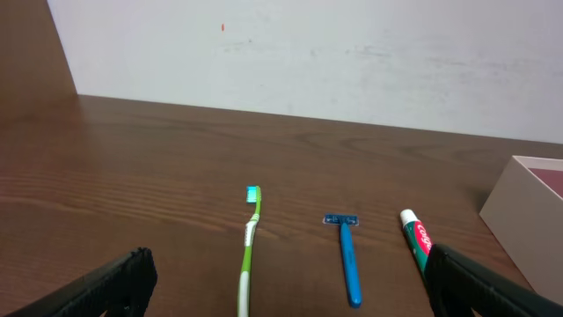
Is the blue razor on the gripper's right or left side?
right
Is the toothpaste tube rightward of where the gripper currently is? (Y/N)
Y.
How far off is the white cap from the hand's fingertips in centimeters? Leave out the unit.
28.9
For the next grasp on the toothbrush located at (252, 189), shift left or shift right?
left
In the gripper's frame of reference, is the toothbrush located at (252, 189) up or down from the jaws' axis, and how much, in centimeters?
13.5 down
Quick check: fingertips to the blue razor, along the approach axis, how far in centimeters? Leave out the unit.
20.6
